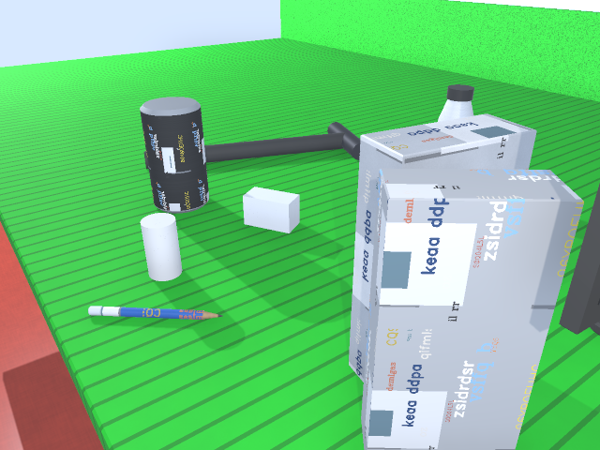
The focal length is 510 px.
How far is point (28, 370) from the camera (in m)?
1.31
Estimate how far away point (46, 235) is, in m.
0.56
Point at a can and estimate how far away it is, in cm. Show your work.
Position in the image: (175, 153)
Edge pixels: (168, 97), (185, 211)
Span in the image = sqrt((185 - 168)^2 + (211 - 97)^2) = 115 px
Physical span ≈ 13.0 cm
Distance = focal length * physical span / span in the image = 510 * 13.0 / 115 = 57.7 cm
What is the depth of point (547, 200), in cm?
22.1
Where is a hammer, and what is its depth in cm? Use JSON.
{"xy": [285, 145], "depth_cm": 75.9}
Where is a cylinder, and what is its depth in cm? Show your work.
Position in the image: (161, 247)
Edge pixels: (157, 213), (165, 281)
Span in the image = sqrt((165 - 157)^2 + (281 - 213)^2) = 68 px
Physical span ≈ 6.3 cm
Distance = focal length * physical span / span in the image = 510 * 6.3 / 68 = 47.2 cm
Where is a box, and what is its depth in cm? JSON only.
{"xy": [461, 303], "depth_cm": 24.6}
